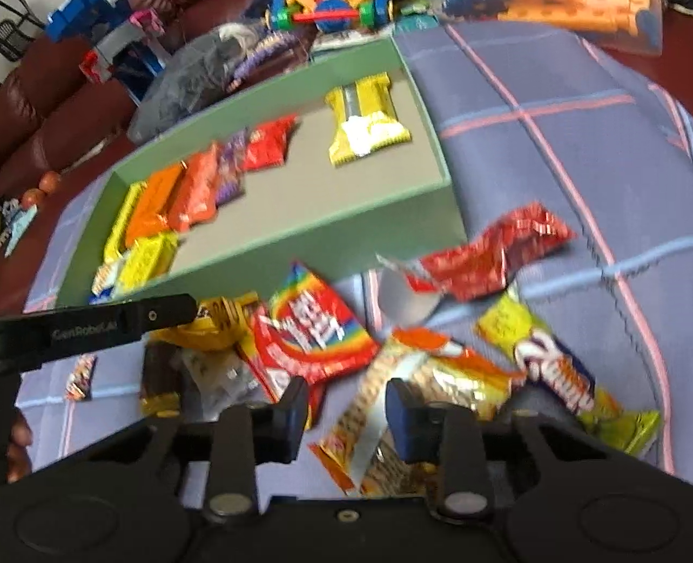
What's the depth of the rainbow bag @ (304, 327) in this frame (mm)?
Answer: Around 237 mm.
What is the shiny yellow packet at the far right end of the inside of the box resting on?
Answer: It is resting on the bottom of the green box.
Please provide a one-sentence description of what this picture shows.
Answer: A black gripper is positioned over a blue cloth with pink lines, on which colourful snack packets lie in and around a shallow green box.
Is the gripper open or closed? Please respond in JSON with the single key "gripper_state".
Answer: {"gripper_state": "open"}
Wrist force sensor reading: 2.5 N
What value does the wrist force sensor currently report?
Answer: The wrist force sensor reports 2.5 N.
